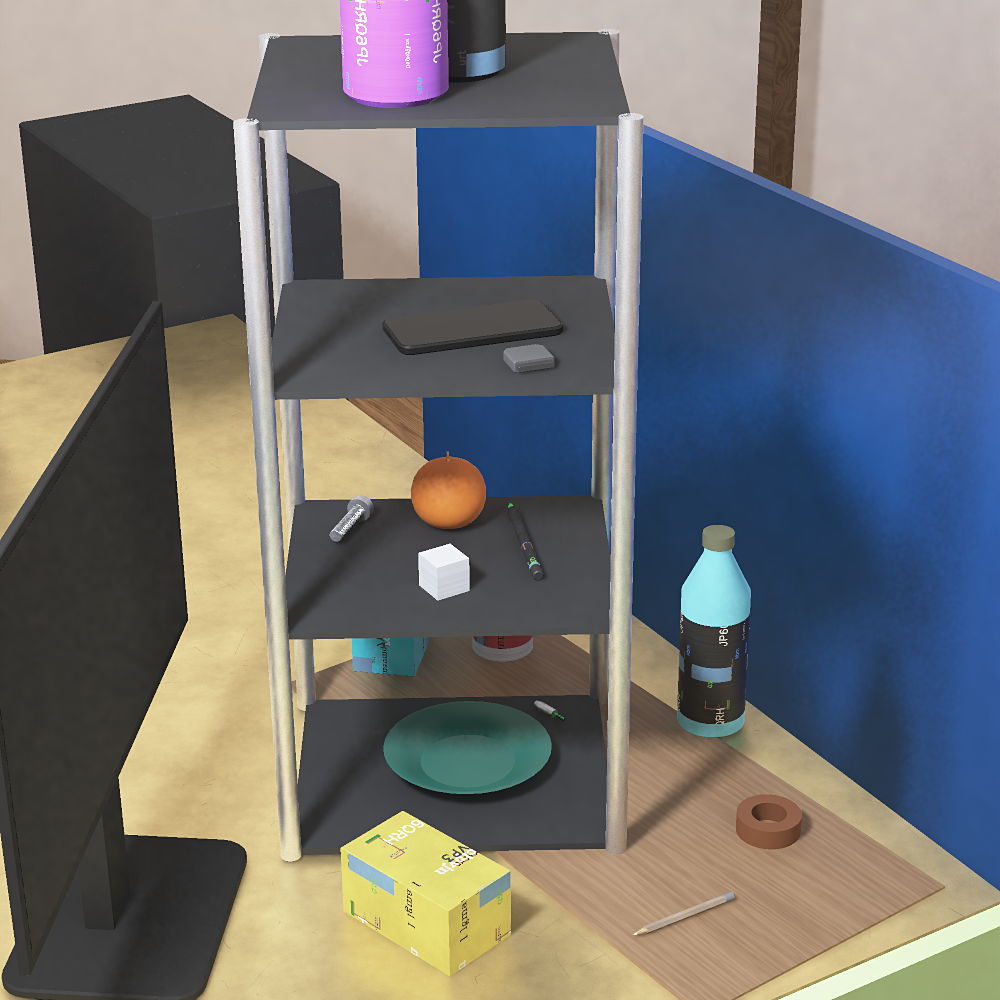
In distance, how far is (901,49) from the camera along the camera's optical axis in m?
4.29

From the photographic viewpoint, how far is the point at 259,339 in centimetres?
170.2

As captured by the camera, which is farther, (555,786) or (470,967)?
(555,786)

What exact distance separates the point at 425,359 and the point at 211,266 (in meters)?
1.34

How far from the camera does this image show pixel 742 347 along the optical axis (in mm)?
2573

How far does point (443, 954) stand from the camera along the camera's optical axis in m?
1.78

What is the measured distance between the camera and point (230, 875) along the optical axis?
74.70 inches

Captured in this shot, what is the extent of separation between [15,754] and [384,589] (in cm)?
46.8

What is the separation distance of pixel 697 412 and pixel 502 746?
749 mm

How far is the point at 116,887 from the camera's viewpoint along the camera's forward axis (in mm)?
1832

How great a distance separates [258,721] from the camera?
84.17 inches

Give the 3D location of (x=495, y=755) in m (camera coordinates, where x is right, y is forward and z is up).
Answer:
(-0.004, 2.057, -0.243)

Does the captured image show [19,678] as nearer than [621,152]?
Yes

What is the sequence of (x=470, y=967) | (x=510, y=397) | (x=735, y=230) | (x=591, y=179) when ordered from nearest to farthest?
(x=470, y=967)
(x=735, y=230)
(x=591, y=179)
(x=510, y=397)

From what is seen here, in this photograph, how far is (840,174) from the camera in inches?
174.13

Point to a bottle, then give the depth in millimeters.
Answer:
(714, 640), 2053 millimeters

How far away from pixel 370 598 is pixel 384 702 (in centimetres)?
28.9

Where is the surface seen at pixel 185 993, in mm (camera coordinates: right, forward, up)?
(-255, 1757, -400)
